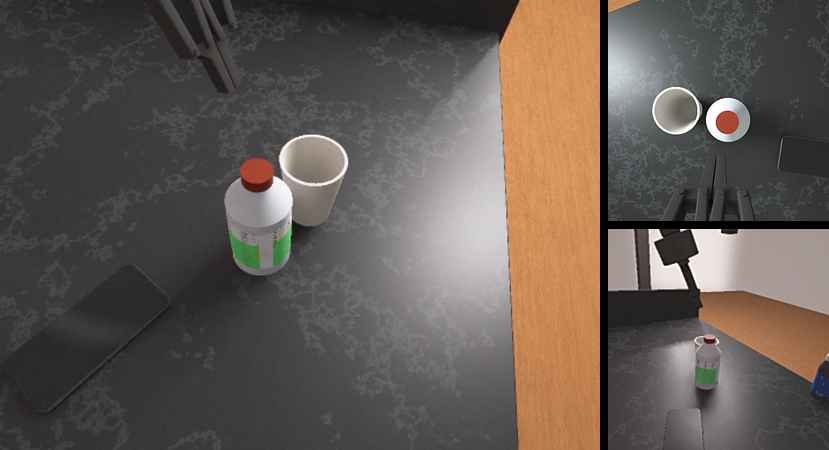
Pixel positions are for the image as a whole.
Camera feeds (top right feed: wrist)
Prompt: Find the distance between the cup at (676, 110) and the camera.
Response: 0.368 m

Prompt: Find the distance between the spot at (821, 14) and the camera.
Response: 0.351 m

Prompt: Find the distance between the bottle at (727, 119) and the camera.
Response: 0.232 m

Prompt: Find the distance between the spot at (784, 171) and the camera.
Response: 0.356 m

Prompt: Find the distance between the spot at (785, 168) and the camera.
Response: 0.355 m

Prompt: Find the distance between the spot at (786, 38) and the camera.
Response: 0.358 m

